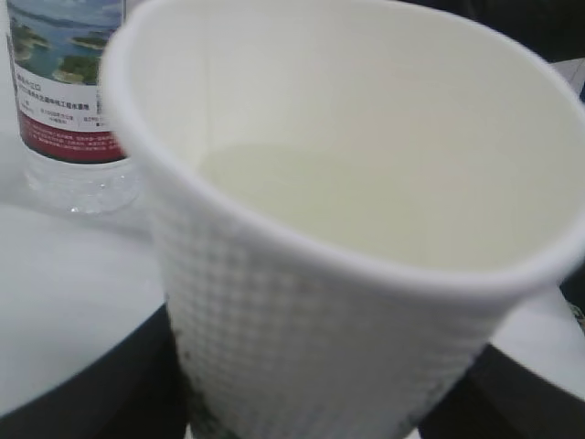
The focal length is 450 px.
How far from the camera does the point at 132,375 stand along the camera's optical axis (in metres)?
0.071

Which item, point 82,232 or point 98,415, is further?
point 82,232

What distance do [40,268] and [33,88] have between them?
82 mm

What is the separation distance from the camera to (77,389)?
0.068 metres

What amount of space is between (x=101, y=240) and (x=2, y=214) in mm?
48

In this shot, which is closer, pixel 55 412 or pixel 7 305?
pixel 55 412

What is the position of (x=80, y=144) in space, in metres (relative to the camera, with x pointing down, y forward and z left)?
(-0.029, 0.221, 0.103)

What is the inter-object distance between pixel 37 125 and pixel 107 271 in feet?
0.253

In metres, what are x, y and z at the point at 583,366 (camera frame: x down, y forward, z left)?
(0.086, 0.242, -0.156)

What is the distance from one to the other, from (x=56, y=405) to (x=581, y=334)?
279 millimetres

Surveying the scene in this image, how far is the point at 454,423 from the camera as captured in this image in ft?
0.253

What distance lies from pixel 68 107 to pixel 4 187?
68mm

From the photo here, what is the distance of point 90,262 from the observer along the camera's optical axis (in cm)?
22.1

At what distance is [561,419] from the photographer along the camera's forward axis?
6.4 cm

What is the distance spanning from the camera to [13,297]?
0.193m

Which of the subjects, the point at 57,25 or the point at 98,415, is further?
the point at 57,25

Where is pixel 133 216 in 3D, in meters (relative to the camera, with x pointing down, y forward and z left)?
(0.006, 0.251, 0.088)

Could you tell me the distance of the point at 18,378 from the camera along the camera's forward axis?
168 mm

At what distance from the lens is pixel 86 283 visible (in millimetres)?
211

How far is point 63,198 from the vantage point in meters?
0.235

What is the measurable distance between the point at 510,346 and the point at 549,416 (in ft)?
0.632
